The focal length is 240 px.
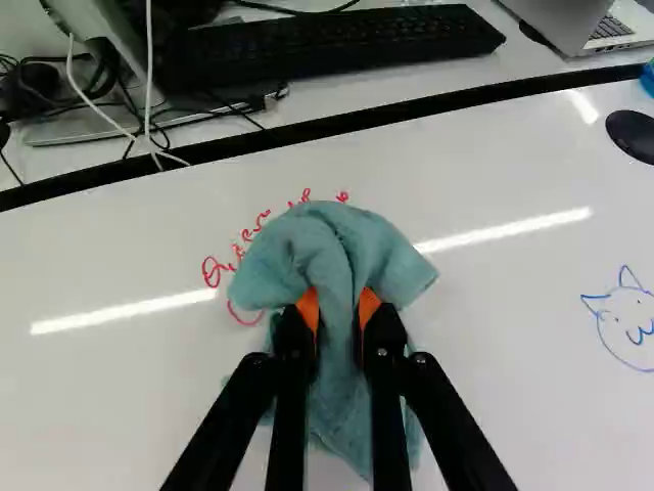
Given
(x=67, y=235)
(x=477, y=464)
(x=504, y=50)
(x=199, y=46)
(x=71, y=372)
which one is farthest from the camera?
(x=504, y=50)

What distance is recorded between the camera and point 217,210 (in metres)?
0.254

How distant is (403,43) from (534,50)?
20.3 centimetres

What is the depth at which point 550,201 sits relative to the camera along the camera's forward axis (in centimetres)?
24.7

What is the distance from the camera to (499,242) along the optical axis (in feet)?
0.757

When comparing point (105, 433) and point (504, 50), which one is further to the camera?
point (504, 50)

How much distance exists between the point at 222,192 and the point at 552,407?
348mm

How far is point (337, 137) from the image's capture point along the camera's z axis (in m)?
0.289

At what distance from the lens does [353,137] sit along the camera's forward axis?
0.288 meters

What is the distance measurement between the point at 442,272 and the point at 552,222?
12.6 cm

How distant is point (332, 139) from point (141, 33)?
0.782 ft

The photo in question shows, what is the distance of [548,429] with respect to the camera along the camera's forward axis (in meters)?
0.174

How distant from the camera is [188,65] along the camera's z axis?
0.284 metres

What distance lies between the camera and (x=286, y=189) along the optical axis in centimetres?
26.1

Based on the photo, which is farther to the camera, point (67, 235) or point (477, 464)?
point (67, 235)

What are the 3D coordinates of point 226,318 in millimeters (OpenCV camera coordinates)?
(-95, 55, 210)

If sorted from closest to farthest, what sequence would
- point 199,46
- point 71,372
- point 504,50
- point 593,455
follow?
point 593,455, point 71,372, point 199,46, point 504,50

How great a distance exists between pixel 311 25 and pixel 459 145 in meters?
0.254

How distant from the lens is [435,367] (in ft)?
0.389

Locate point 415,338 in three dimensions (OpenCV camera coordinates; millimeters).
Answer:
(65, 68, 201)

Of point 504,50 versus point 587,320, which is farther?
point 504,50

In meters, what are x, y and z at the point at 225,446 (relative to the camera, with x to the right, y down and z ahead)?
(-0.041, 0.072, 0.090)

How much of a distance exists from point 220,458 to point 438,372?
9.7cm
